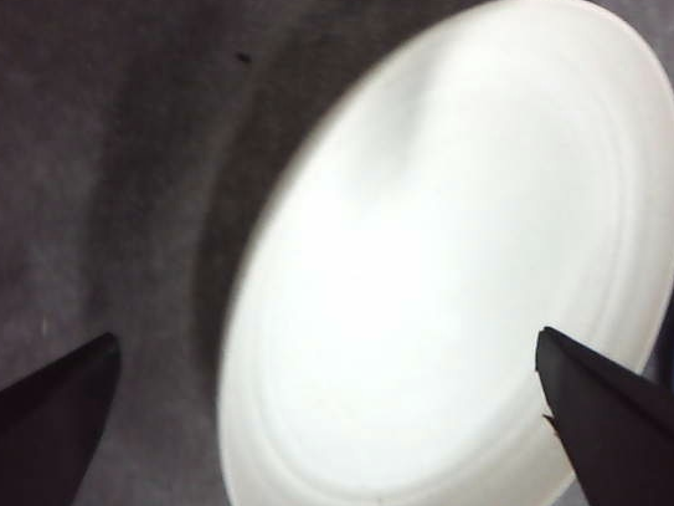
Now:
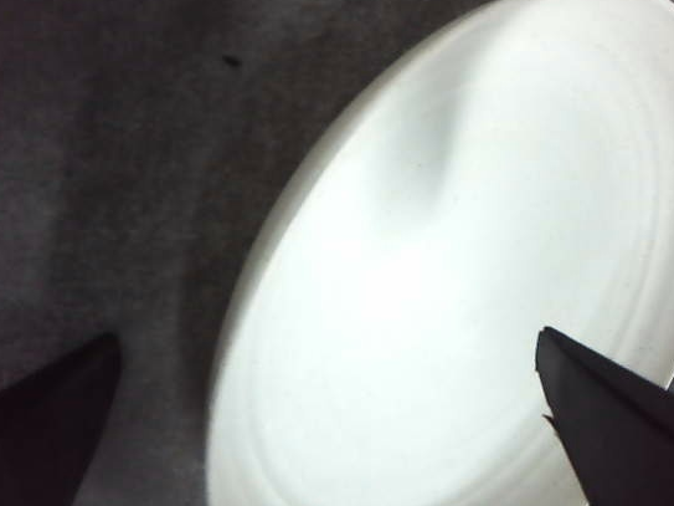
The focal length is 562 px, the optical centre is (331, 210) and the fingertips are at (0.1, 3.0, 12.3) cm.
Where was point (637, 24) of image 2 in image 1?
[591, 38]
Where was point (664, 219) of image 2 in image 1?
[630, 220]
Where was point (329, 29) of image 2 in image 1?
[326, 34]
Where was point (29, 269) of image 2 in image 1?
[71, 227]
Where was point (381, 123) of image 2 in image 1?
[358, 123]
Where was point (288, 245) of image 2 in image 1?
[280, 236]
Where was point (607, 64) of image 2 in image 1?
[567, 73]
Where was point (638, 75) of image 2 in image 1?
[597, 84]
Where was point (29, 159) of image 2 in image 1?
[75, 133]
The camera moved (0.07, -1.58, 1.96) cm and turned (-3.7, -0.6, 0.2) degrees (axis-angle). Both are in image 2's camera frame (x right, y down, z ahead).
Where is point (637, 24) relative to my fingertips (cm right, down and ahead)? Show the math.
Match in image 1: (591, 38)
Lens distortion: small
Without the rotation = (591, 38) rotated by (3.7, 0.6, -0.2) degrees = (603, -4)
Shift in x = 603 - 637 = -34 px
Pixels from centre = 603 - 331 = 272 px
Depth = (focal length * move right - pixels from centre * move ahead) / shift = (562 * 0.07 - 272 * 1.96) / (-34) = (39.34 - 533.12) / (-34) = -493.78 / (-34) = 14.5 cm
Right of the camera = (x - centre x) * depth / focal length = (637 - 331) * 14.5 / 562 = 7.9 cm
Down from the camera = (y - centre y) * depth / focal length = (24 - 210) * 14.5 / 562 = -4.8 cm
Offset = (right, down, depth) - fingertips = (7.9, -4.8, 14.5) - (0.1, 3.0, 12.3) = (7.8, -7.8, 2.2) cm
Would closing now pinch that exact spot? no
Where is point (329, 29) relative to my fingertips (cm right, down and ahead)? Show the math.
Match in image 1: (326, 34)
Lens distortion: small
Without the rotation = (326, 34) rotated by (3.7, 0.6, -0.2) degrees = (331, -7)
Shift in y = -7 - 29 = -36 px
Pixels from centre = -7 - 210 = -217 px
Depth = (focal length * move down - pixels from centre * move ahead) / shift = (562 * (-1.58) - (-217) * 1.96) / (-36) = (-887.96 - (-425.32)) / (-36) = -462.64 / (-36) = 12.9 cm
Right of the camera = (x - centre x) * depth / focal length = (329 - 331) * 12.9 / 562 = 0.0 cm
Down from the camera = (y - centre y) * depth / focal length = (29 - 210) * 12.9 / 562 = -4.2 cm
Offset = (right, down, depth) - fingertips = (0.0, -4.2, 12.9) - (0.1, 3.0, 12.3) = (-0.1, -7.2, 0.6) cm
Would closing now pinch that exact spot? no
